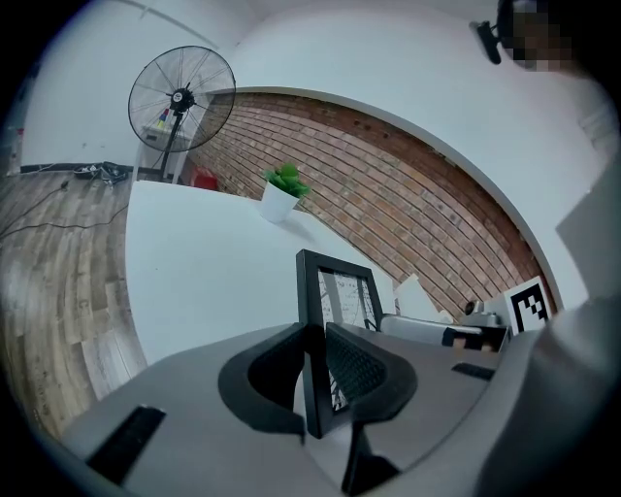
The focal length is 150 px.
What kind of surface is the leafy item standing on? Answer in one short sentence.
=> It is standing on a smooth white table.
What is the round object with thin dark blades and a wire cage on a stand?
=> A black pedestal fan
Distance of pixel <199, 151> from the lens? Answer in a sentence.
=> Measured from the camera, pixel <199, 151> is 1417 mm away.
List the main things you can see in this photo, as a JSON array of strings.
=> ["fan", "potted plant", "table", "picture frame", "brick wall", "black-and-white square marker", "cables", "wooden floor", "gripper"]
